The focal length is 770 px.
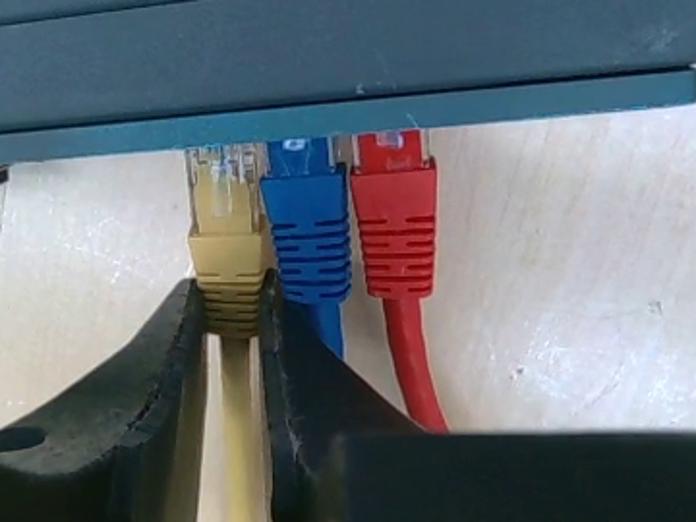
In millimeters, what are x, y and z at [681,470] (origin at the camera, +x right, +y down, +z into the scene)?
(14, 9, 35)

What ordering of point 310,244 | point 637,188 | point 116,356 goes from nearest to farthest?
point 116,356
point 310,244
point 637,188

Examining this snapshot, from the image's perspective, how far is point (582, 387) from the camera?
0.165 metres

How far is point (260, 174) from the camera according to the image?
0.128 meters

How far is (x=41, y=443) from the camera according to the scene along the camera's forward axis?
7.0 centimetres

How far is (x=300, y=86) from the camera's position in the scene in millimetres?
107

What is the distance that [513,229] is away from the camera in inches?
6.10

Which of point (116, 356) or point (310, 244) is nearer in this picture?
point (116, 356)

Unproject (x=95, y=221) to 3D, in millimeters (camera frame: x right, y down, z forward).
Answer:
(-54, -8, 160)

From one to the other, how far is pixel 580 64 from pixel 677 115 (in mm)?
51

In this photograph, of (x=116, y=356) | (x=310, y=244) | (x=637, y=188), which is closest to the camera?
(x=116, y=356)

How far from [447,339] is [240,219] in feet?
0.181

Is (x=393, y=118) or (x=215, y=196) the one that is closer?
(x=393, y=118)

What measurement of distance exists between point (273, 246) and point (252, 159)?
0.063 ft

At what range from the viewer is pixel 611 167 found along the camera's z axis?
0.150 meters

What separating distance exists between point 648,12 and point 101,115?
7.7cm

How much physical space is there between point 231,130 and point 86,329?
79 mm

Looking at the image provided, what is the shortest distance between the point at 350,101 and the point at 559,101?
0.093ft

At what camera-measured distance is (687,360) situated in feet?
0.529

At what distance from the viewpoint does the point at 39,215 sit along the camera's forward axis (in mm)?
160

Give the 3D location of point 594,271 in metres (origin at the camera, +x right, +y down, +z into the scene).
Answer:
(0.048, 0.002, 0.157)

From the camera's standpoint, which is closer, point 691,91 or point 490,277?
point 691,91

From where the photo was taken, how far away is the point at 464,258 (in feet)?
0.517
